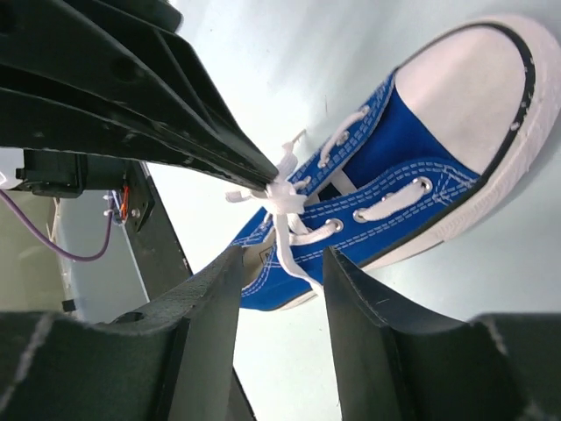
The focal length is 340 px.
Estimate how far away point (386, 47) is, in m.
0.220
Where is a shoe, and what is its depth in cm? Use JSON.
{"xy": [449, 133], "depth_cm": 15.5}
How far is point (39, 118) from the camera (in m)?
0.104
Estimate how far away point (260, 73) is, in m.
0.308
